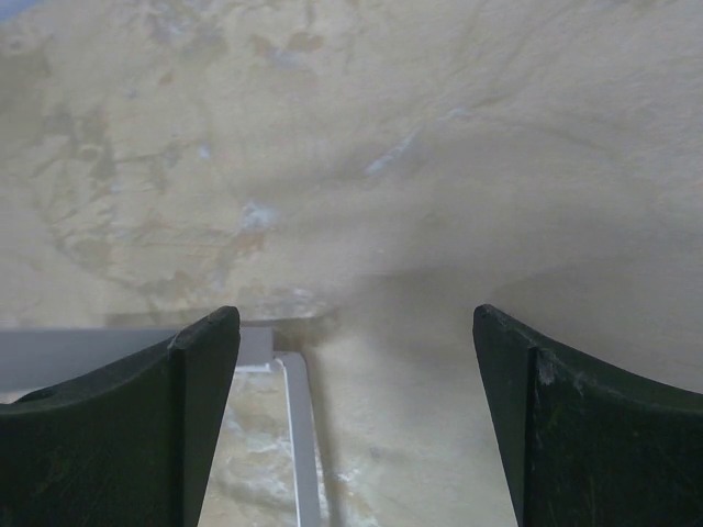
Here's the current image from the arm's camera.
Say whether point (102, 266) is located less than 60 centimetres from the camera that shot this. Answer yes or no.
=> yes
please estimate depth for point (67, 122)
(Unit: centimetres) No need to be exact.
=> Its depth is about 27 centimetres.
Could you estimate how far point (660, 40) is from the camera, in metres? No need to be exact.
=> Estimated at 0.12 metres.
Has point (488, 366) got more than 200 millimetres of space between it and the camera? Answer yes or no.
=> no
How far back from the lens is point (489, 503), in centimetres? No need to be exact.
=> 16 centimetres, roughly.
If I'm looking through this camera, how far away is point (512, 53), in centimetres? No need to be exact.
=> Roughly 14 centimetres from the viewpoint.
